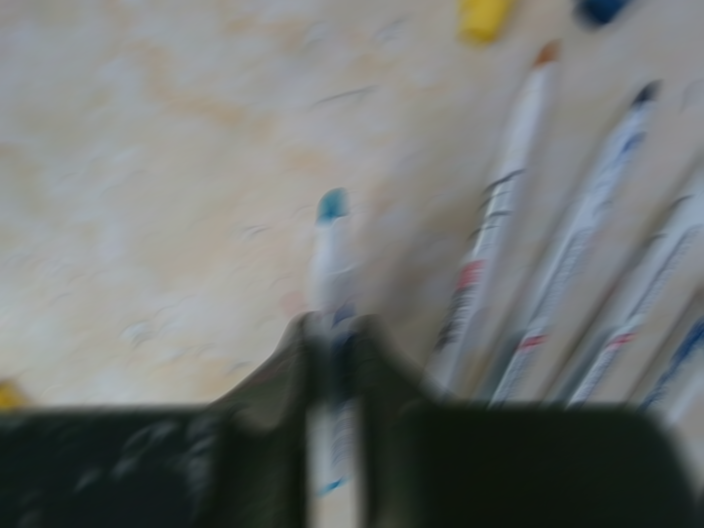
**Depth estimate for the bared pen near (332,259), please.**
about 4.7 inches

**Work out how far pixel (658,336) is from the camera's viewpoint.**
about 5.5 inches

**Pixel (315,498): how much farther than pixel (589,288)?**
about 1.3 inches

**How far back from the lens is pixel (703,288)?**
about 5.3 inches

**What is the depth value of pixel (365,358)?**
about 4.1 inches

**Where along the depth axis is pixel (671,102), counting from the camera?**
about 5.0 inches

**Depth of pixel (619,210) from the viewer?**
about 5.3 inches

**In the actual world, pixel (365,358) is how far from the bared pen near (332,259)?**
about 1.2 inches

